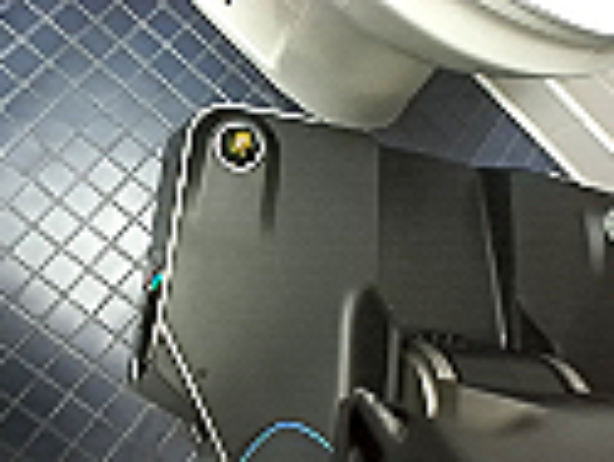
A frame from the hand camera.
Of the two, point x=336, y=326 and point x=130, y=434, which one is farther back? Answer in a sentence. The more distant is point x=130, y=434.
How far off is the blue floor tiles at x=22, y=184 from whoever took this picture? A rough figure will do. Answer in a sentence. That's 64 cm.
Okay, point x=405, y=130 versus point x=22, y=169: which one's closer to the camera? Answer in a sentence. Point x=22, y=169 sits closer.
Give me the direct distance from point x=130, y=434 to the blue floor tiles at x=22, y=184. A rough figure will do. Tell me briefly. ~42 cm
Calculate the distance from point x=22, y=169 to point x=336, y=326. A rough figure will do. Tell me briefly. About 54 cm.
I'm wondering how far point x=81, y=267 is from point x=336, y=66. A rough figure will do. Tell me briefly. Roughly 51 cm.
